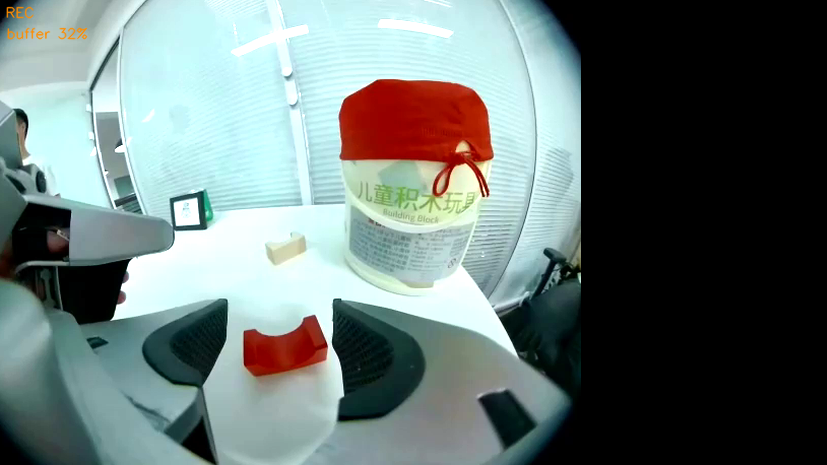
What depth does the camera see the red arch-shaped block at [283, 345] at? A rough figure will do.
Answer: Roughly 109 mm.
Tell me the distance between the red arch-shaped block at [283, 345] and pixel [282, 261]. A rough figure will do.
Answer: Roughly 133 mm.
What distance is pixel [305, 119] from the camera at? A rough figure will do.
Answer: Roughly 393 mm.
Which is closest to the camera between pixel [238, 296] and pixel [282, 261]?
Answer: Pixel [238, 296].
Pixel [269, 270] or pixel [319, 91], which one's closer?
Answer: Pixel [269, 270].
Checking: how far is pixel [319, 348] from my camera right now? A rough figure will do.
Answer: Roughly 97 mm.
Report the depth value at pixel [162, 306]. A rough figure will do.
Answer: Roughly 167 mm.
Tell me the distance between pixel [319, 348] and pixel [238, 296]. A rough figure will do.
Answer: Roughly 123 mm.
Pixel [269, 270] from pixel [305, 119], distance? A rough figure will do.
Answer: Roughly 437 mm.
